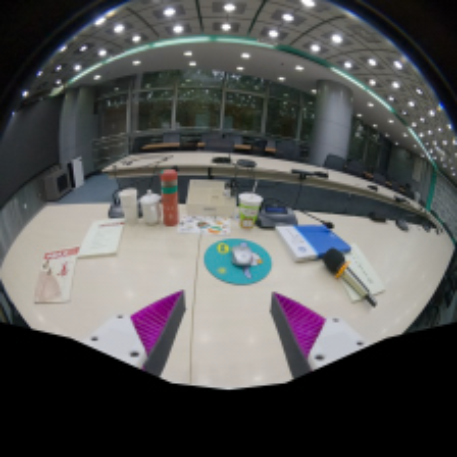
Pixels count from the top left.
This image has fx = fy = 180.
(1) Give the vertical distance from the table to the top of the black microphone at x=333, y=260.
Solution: roughly 0.072 meters
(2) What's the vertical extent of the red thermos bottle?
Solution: roughly 0.219 meters
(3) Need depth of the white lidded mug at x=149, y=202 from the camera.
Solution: roughly 0.640 meters
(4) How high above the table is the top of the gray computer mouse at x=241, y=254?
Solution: roughly 0.032 meters
